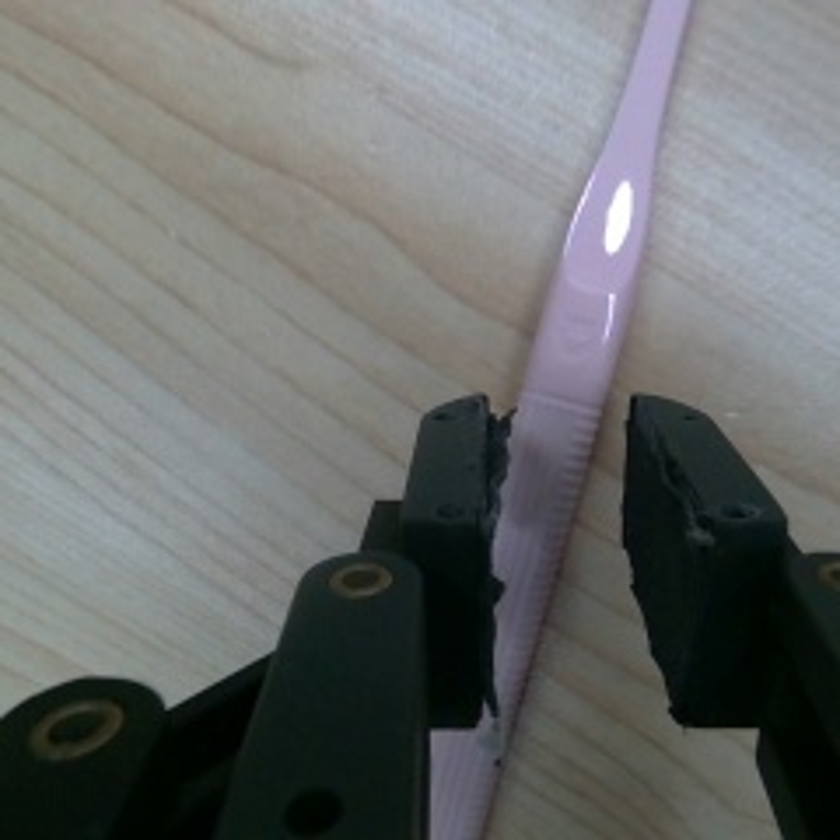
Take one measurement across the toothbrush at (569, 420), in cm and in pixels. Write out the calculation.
Real size ~ 1.3 cm
Endpoints: (519, 407), (597, 428)
Apparent size = sqrt((597 - 519)**2 + (428 - 407)**2) = 81 px
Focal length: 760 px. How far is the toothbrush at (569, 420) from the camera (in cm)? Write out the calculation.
Distance from the camera = focal length * real size / apparent size = 760 * 1.3 / 81 = 12.2 cm
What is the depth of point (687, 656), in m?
0.076
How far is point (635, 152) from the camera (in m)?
0.114
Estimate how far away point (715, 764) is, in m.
0.124
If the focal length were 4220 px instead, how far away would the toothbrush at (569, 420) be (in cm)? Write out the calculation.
Distance from the camera = focal length * real size / apparent size = 4220 * 1.3 / 81 = 67.7 cm
